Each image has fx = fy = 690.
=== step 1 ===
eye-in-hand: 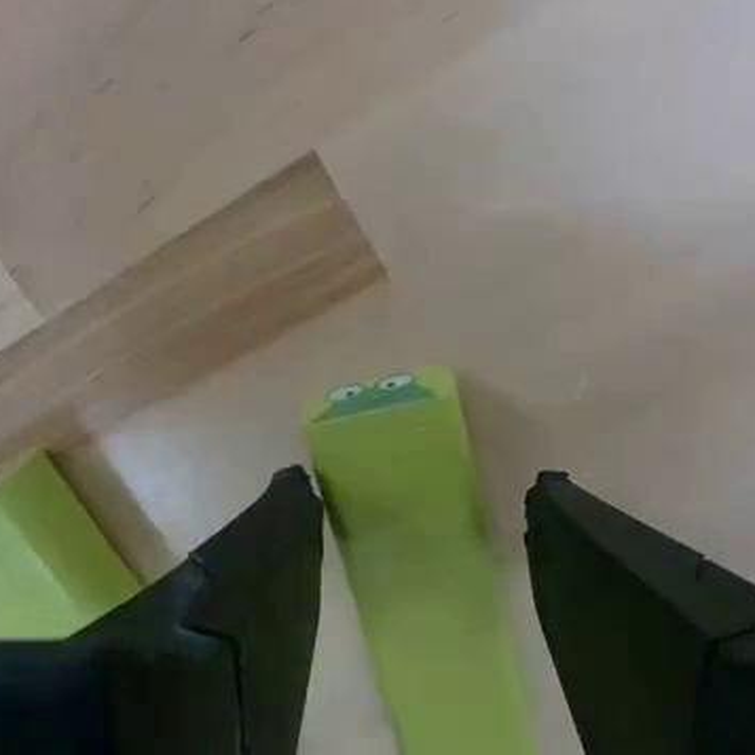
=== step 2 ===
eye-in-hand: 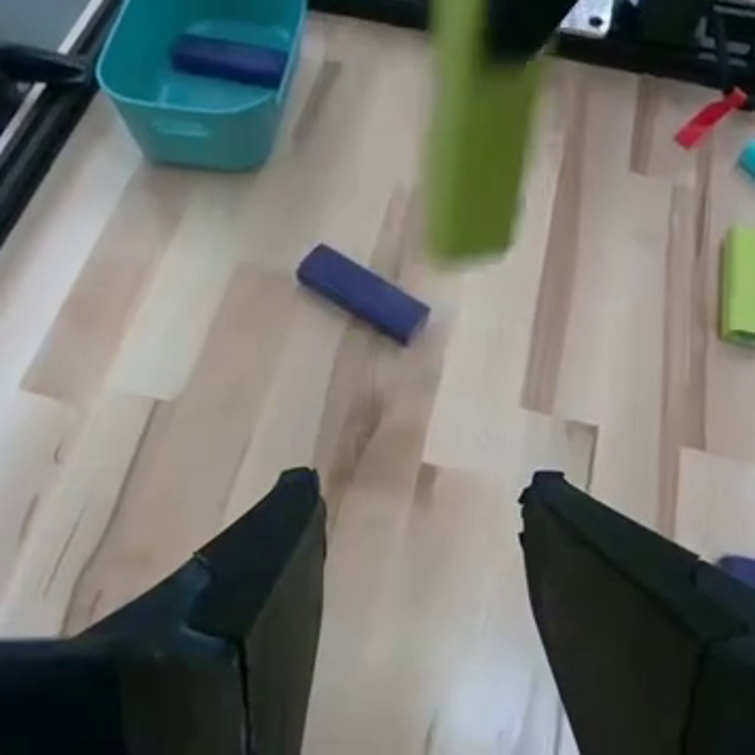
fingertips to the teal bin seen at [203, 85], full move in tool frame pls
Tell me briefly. It needs 4.7 inches left, 3.4 inches up and 16.1 inches forward.
